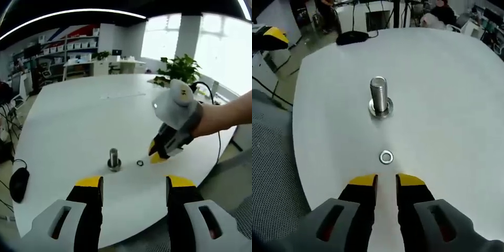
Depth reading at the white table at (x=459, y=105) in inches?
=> 6.8
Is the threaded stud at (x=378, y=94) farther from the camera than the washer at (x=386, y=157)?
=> No
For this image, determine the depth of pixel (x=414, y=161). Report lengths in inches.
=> 5.7
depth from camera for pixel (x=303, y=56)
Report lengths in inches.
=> 68.6
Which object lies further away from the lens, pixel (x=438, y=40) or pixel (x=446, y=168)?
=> pixel (x=438, y=40)
